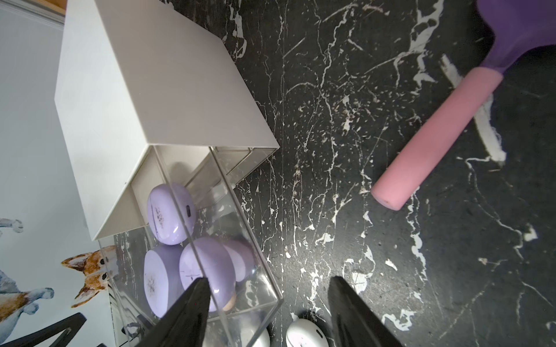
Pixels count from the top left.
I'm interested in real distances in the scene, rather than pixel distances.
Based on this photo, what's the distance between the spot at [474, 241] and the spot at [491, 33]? 0.136 metres
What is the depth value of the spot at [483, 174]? 0.139 metres
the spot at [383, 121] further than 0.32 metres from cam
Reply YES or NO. NO
